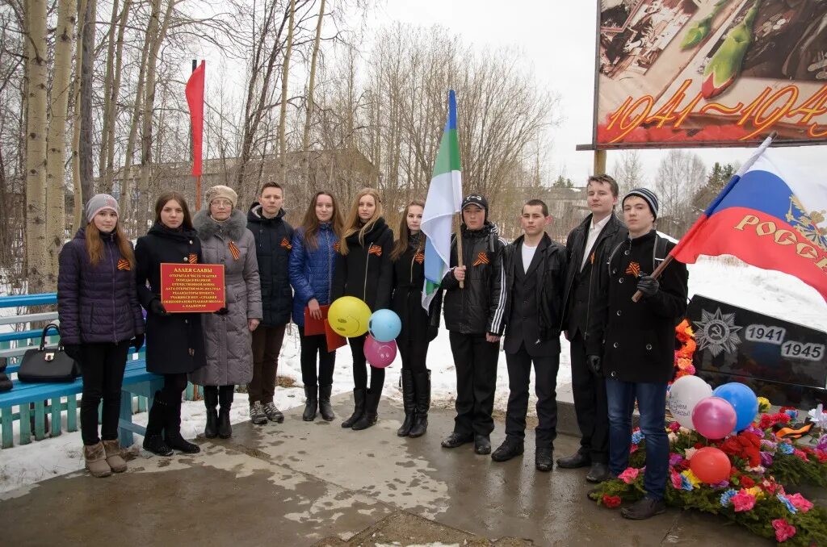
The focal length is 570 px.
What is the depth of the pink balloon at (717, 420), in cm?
385.9
